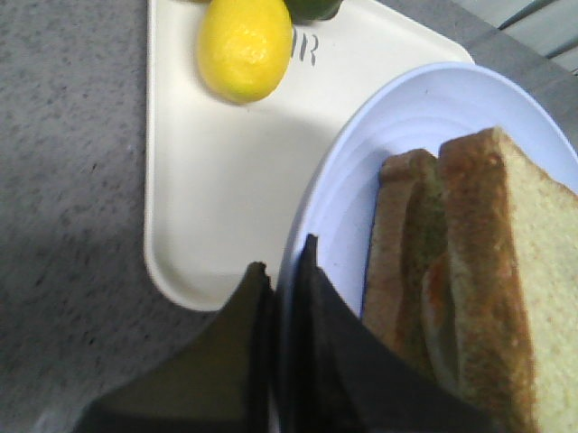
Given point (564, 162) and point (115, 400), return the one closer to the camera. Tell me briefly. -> I'd say point (115, 400).
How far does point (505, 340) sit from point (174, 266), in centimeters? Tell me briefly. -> Around 16.5 cm, point to point.
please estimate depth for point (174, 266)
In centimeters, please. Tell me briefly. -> Its depth is about 23.7 cm.
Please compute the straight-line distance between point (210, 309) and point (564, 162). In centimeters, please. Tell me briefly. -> Roughly 19.7 cm.
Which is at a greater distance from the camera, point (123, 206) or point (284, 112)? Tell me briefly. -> The farther one is point (284, 112).
